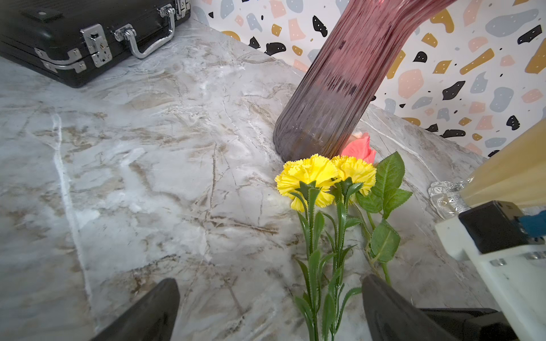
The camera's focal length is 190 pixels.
The arm's lateral step to align the jaws with the black case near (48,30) is 0.23 metres to the left.
To point right at the black case, the image-frame shift for the gripper is up.
For the fingertips to be even with the black case, the arm must advance 0.18 metres.
